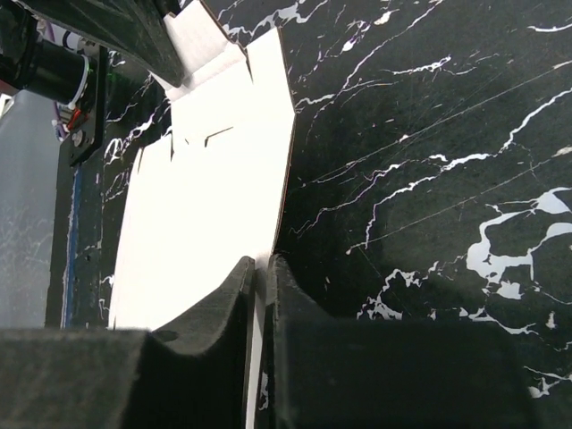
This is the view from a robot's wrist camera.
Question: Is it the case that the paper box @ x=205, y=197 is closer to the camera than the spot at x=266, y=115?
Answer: No

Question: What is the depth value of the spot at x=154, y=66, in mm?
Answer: 192 millimeters

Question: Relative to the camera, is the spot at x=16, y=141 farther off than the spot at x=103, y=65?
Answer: Yes

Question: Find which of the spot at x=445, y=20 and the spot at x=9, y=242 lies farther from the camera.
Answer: The spot at x=9, y=242

